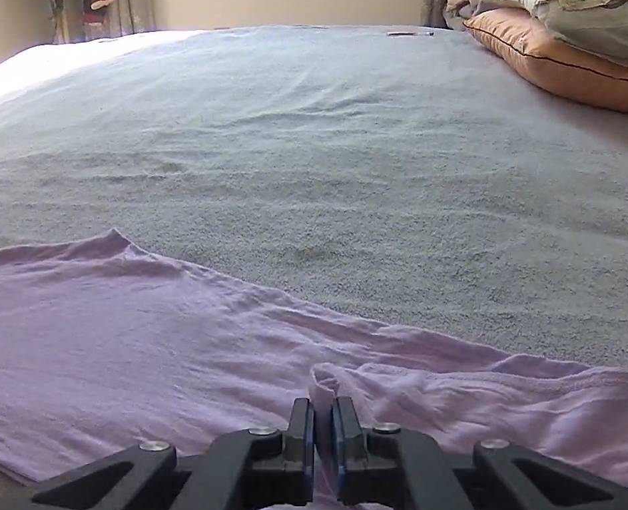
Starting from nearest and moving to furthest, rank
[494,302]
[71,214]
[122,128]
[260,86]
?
[494,302], [71,214], [122,128], [260,86]

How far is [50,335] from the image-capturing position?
25.5 cm

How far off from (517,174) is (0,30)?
8.623ft

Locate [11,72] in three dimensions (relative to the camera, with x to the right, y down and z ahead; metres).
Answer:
(-0.982, -0.610, 1.322)

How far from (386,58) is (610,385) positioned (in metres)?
0.88

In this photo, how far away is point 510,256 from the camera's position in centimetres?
31.3

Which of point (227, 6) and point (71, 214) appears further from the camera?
point (227, 6)

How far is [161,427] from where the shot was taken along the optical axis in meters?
0.20

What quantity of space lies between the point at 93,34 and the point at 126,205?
8.076ft

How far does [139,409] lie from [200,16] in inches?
104.76

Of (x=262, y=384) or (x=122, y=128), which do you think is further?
(x=122, y=128)

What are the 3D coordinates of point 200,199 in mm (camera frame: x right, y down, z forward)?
(-95, -47, 410)

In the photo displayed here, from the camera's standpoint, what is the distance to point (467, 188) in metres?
0.40

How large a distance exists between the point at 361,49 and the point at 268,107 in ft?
1.64

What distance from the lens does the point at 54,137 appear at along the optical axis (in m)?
0.60

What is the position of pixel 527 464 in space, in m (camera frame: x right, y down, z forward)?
(0.038, 0.037, 0.077)

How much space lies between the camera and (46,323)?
26.6 cm

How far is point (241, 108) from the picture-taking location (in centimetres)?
63.9

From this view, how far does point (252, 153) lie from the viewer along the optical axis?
18.98 inches

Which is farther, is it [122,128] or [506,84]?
[506,84]

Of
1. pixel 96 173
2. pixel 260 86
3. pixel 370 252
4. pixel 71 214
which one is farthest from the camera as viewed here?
pixel 260 86

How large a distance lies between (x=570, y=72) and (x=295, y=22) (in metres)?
2.06

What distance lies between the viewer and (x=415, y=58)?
3.055ft
